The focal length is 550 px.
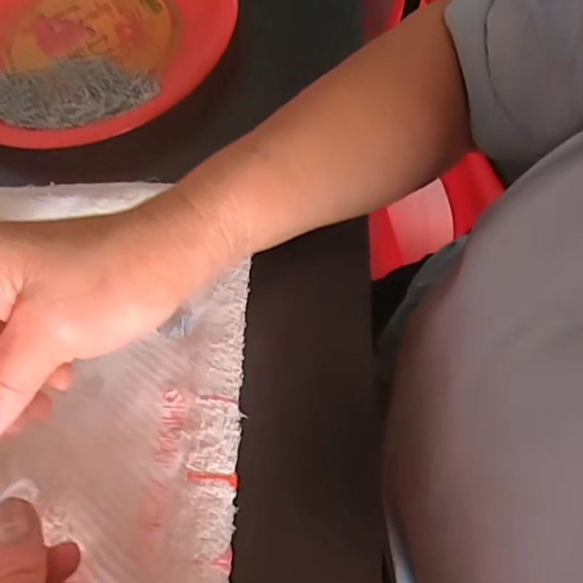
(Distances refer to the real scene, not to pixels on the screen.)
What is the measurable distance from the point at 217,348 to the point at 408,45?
0.652 ft

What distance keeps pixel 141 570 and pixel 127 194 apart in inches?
8.10

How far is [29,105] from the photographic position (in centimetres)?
36.3

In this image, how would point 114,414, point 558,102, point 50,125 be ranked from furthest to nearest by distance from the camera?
point 50,125
point 114,414
point 558,102

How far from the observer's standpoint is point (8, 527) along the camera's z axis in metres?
0.20

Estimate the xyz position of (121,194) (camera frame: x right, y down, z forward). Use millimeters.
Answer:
(-107, -61, 335)

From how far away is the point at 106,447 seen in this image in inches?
11.22

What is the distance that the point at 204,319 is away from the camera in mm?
304

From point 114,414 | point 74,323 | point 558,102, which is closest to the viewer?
point 74,323

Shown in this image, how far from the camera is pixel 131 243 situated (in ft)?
0.67

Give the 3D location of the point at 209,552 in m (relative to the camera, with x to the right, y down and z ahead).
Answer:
(-0.038, 0.119, 0.259)

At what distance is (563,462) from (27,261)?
0.21m

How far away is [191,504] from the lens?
0.27m

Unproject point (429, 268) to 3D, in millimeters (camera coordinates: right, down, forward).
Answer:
(115, -20, 467)

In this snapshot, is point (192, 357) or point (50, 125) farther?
point (50, 125)

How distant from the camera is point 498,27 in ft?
0.92

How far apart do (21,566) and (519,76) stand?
308 millimetres

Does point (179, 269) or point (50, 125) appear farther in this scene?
point (50, 125)

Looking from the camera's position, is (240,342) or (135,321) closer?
(135,321)

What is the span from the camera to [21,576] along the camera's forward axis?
0.19 metres

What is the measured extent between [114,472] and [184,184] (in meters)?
0.15

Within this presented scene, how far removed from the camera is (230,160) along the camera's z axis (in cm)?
24.6

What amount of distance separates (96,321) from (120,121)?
19.1cm
